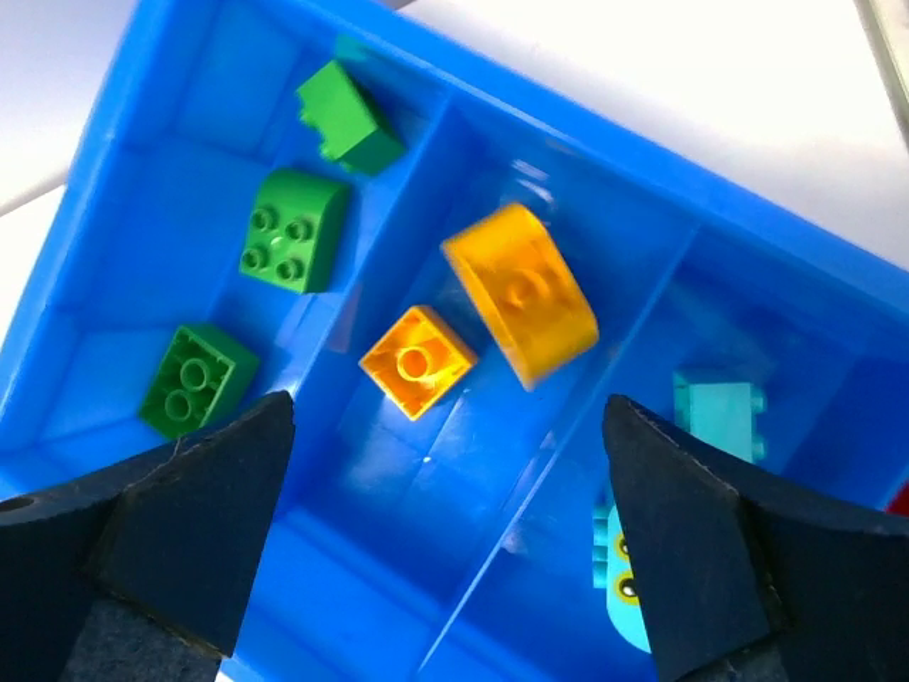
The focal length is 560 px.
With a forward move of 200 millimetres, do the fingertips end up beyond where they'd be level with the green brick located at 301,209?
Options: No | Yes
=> Yes
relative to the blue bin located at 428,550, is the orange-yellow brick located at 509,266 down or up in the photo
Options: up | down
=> up
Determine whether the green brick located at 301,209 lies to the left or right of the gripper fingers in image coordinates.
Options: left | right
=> left
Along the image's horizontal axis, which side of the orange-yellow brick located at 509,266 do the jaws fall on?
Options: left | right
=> left
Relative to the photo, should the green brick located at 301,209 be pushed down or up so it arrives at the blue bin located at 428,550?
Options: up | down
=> down
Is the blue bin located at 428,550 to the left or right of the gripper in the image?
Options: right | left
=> left
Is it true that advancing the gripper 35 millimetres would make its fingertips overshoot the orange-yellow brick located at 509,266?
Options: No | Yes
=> No
